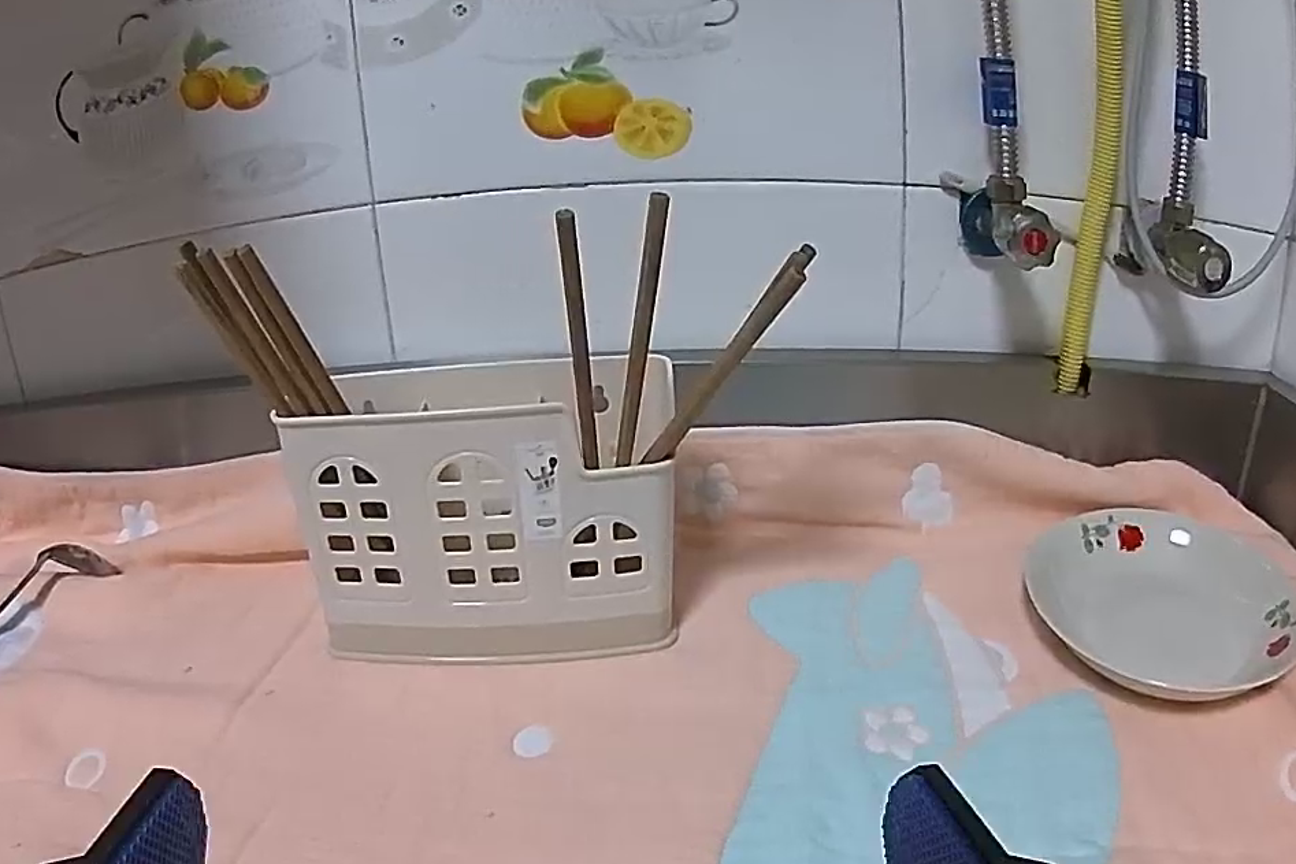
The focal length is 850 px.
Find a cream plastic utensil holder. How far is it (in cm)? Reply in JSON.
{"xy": [453, 519], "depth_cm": 40.6}
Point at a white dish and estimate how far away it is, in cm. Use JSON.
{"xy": [1159, 600], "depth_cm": 40.4}
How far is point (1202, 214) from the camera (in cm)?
39.7
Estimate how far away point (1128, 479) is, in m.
0.452
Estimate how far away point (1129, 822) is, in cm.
28.8
